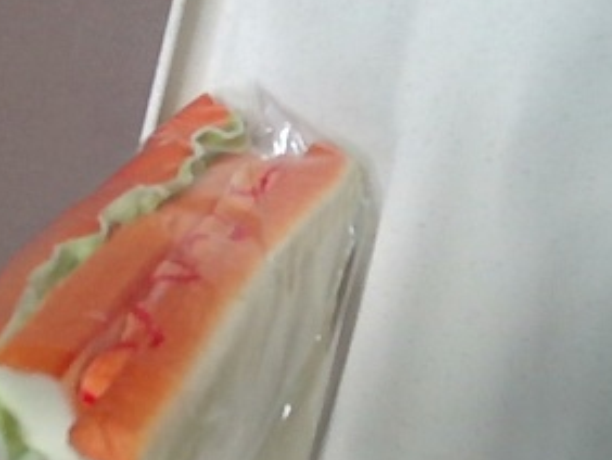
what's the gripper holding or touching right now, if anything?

I can't tell, since no gripper fingers are visible in the photo.

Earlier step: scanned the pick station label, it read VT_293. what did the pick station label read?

VT_293

ok so the sandwich at [150, 376] and pixel [543, 448], which one is further away from the camera in this shot

pixel [543, 448]

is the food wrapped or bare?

It looks wrapped in clear plastic film.

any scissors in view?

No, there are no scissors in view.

Distance of pixel [441, 419] from the lens? In cm, please. Round it. Just the number.

22

